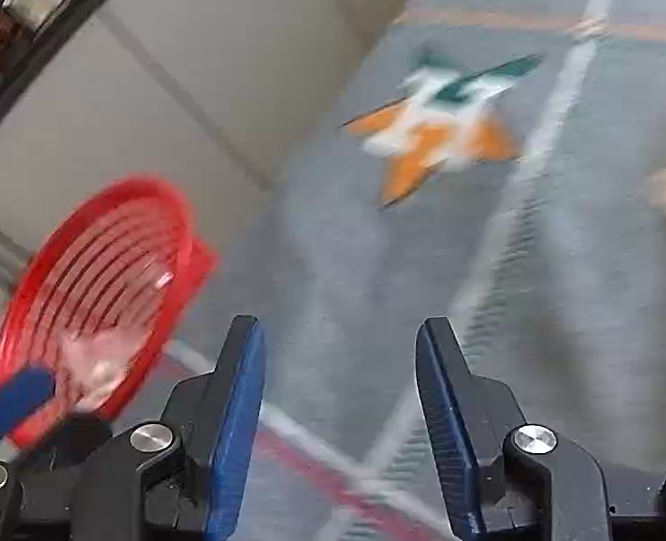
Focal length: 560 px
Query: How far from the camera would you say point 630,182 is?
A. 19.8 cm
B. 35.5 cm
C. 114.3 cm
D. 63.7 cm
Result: A. 19.8 cm
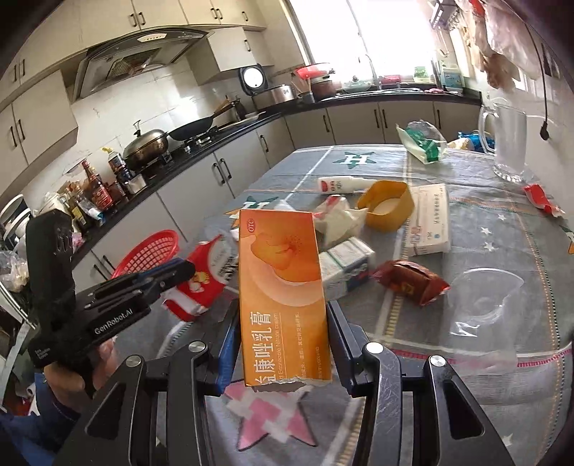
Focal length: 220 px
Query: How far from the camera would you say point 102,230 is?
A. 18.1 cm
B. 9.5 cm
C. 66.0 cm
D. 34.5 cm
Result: C. 66.0 cm
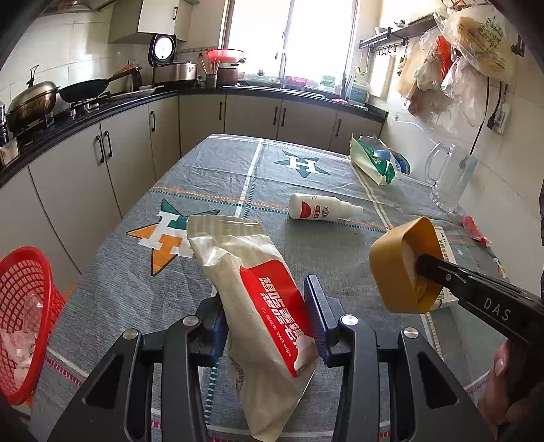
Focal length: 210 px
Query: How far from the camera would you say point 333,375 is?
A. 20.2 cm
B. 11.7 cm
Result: B. 11.7 cm
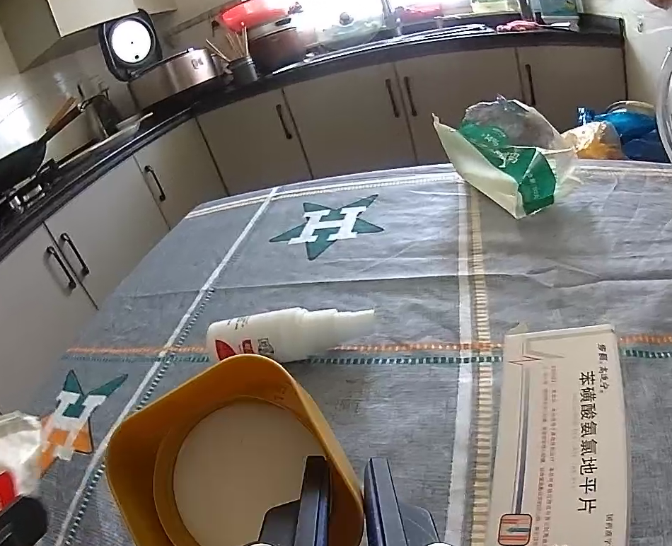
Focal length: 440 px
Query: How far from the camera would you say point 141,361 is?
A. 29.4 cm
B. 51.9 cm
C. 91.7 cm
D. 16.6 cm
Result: A. 29.4 cm
